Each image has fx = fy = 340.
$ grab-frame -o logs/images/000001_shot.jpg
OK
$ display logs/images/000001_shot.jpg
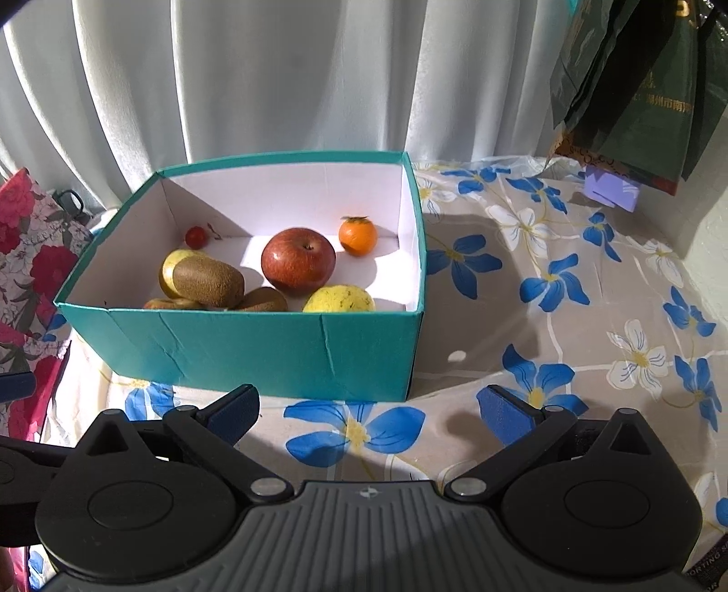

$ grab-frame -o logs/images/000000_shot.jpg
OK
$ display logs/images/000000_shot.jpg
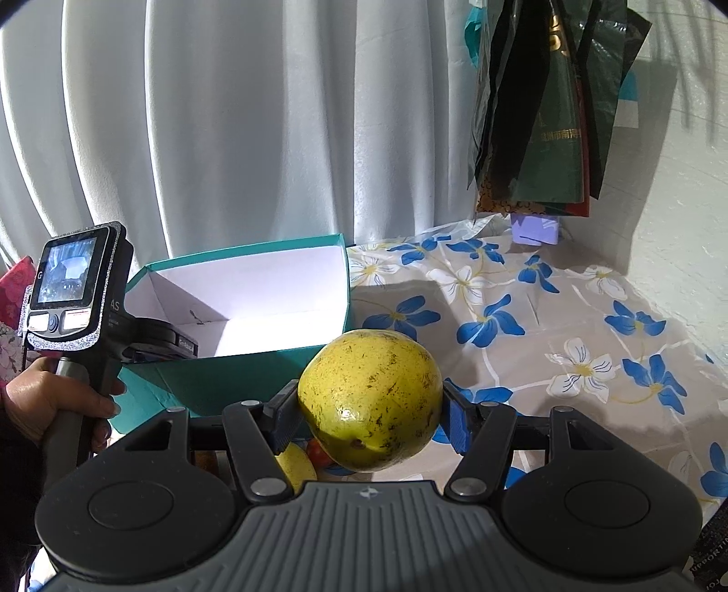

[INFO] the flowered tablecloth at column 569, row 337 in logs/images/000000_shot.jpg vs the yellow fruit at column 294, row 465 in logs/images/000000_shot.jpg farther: the flowered tablecloth
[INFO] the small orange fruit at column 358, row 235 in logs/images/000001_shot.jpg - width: 42 millimeters
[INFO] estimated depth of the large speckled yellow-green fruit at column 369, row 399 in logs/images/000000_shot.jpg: 101 millimeters
